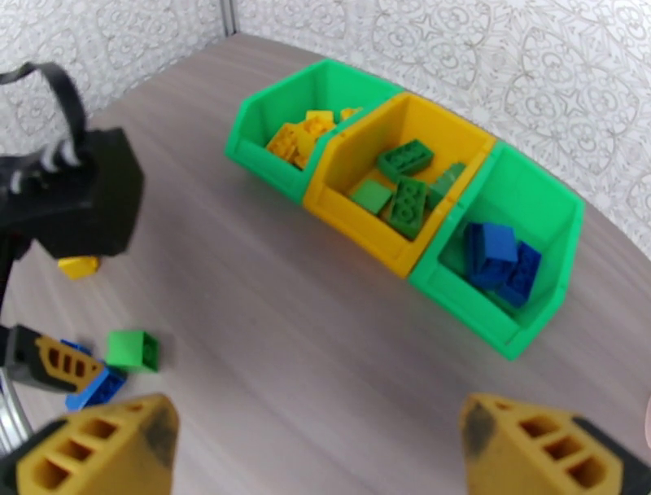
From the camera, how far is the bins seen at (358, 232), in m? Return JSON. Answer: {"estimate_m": 0.299}
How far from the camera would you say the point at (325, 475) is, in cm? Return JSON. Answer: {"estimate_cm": 22.3}
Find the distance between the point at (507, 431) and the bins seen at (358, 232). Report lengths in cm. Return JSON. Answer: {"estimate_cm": 24.2}
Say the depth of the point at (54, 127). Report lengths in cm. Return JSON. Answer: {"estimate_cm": 46.8}
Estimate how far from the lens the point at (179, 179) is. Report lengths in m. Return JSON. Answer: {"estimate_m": 0.383}
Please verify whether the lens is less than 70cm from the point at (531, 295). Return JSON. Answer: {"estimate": true}
